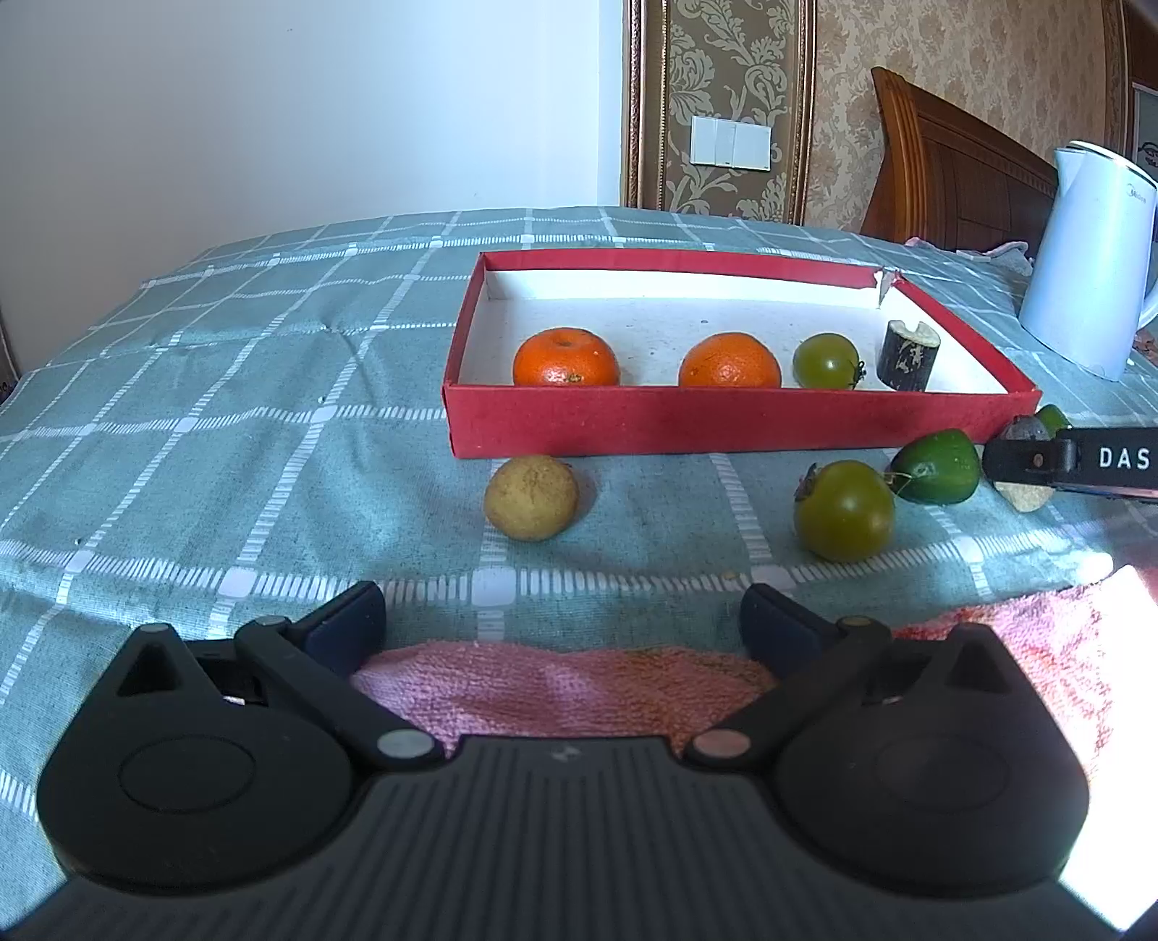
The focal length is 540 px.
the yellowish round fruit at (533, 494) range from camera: 16.6 centimeters
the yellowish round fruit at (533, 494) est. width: 3.0 centimeters
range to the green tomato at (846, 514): 15.4 centimeters
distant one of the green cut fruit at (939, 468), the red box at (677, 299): the red box
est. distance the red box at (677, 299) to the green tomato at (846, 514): 23.7 centimeters
